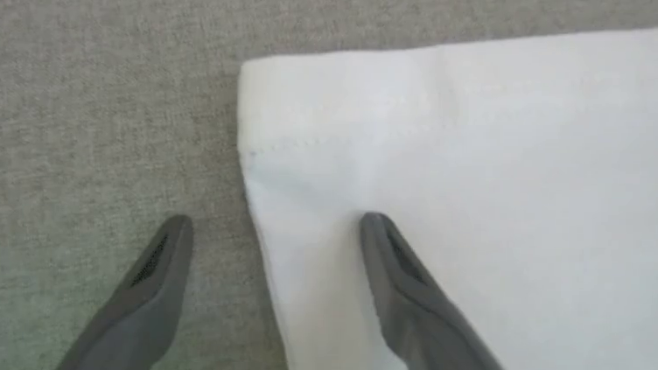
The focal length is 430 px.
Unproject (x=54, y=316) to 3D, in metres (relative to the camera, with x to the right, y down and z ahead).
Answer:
(-0.070, 0.033, 0.099)

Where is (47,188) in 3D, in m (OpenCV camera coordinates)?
(-0.075, 0.001, 0.105)

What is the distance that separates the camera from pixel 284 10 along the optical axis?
0.418 ft

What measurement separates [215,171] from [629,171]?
0.372ft

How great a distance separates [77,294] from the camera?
0.101m

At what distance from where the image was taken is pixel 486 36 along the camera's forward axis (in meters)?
0.137

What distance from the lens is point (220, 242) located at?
105 mm

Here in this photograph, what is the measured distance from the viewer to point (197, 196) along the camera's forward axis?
0.363 feet

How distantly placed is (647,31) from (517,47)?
0.046m

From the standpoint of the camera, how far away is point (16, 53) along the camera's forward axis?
0.110 meters

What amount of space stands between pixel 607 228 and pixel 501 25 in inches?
2.56

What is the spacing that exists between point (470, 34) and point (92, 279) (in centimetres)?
12.8

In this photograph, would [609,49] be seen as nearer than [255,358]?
No

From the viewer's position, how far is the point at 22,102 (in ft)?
0.354

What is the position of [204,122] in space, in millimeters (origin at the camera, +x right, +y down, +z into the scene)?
(-34, -18, 115)

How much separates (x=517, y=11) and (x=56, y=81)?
13.9 centimetres

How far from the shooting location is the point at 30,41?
11.1cm

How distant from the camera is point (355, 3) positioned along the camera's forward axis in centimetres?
13.4
